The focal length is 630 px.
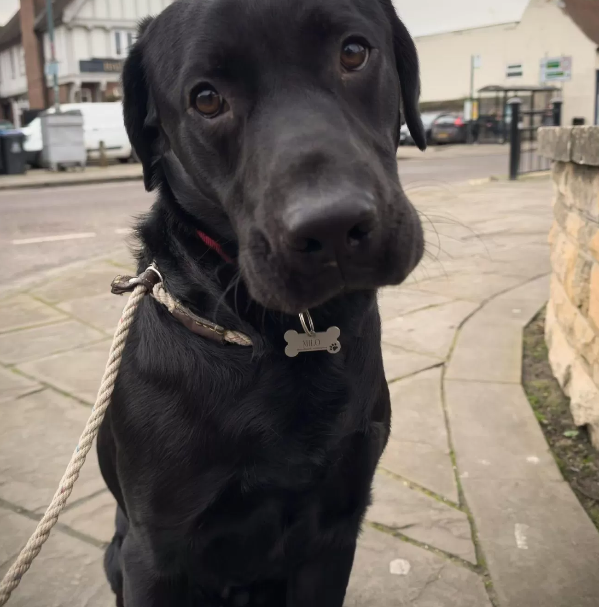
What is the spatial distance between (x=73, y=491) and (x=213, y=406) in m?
1.27

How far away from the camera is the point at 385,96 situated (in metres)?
1.49

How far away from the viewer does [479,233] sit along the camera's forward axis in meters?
6.42

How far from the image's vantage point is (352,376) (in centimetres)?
147

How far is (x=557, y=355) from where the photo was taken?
10.0 ft

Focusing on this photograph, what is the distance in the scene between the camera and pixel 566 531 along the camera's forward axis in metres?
2.05

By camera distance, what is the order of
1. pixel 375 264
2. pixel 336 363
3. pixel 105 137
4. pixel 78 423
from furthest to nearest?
pixel 105 137, pixel 78 423, pixel 336 363, pixel 375 264

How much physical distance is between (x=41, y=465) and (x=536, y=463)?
1915 millimetres

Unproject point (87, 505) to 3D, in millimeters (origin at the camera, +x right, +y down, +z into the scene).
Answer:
(-754, 718, 2273)

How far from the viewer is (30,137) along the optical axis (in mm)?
17547

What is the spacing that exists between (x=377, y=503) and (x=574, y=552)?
64cm

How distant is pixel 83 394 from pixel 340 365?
2.03 meters

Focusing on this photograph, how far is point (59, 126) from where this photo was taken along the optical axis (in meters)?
16.9

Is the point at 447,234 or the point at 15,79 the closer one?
the point at 447,234

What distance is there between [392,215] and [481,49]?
3952 cm

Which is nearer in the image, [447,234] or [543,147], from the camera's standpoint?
[543,147]

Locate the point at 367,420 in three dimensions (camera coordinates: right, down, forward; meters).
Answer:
(0.16, 0.28, 1.50)

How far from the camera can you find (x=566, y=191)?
10.0ft

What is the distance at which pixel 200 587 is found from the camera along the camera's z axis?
170cm

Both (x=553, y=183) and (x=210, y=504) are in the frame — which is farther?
(x=553, y=183)

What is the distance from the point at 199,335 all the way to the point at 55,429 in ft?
5.41

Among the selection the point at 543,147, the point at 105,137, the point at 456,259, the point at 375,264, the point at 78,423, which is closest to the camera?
the point at 375,264

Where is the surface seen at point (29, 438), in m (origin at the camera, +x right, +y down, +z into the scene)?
(-1.14, 0.57, 2.69)
